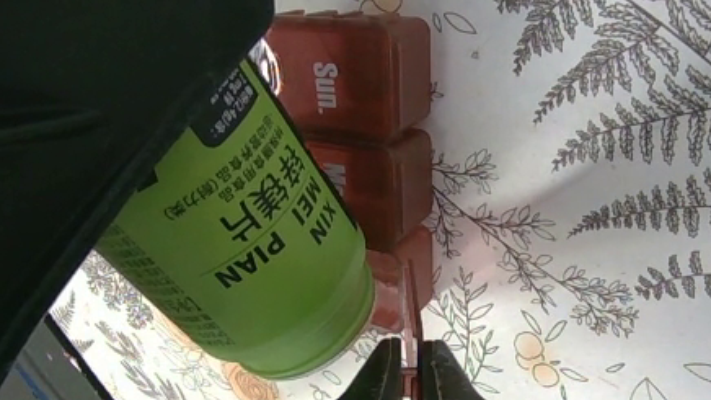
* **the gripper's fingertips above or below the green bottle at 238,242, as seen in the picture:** below
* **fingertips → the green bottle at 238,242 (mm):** 48
